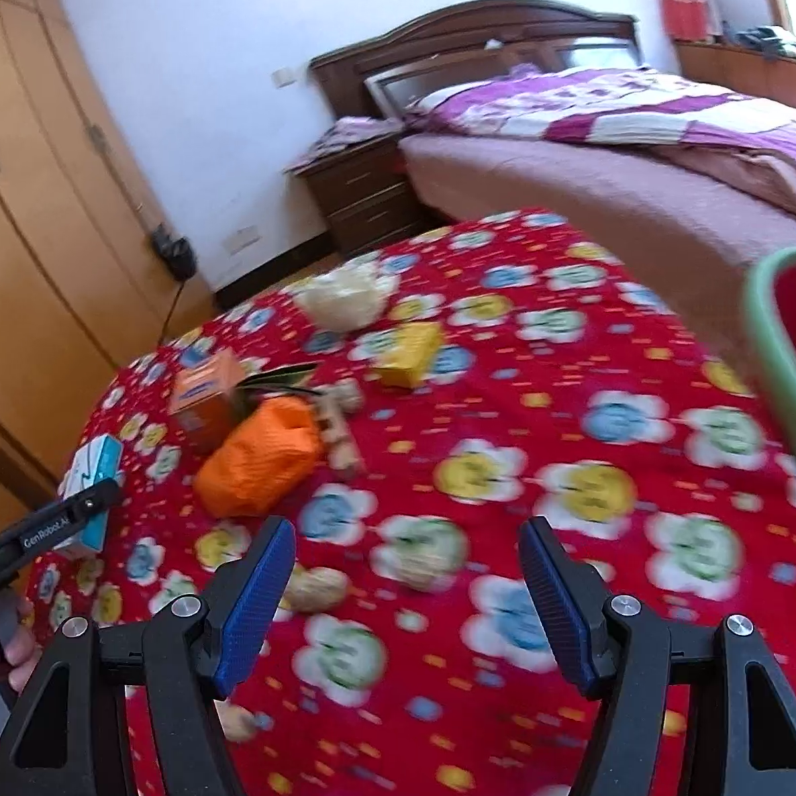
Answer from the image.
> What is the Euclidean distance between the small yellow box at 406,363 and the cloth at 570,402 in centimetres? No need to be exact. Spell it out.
nine centimetres
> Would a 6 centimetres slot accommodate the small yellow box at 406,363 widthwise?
yes
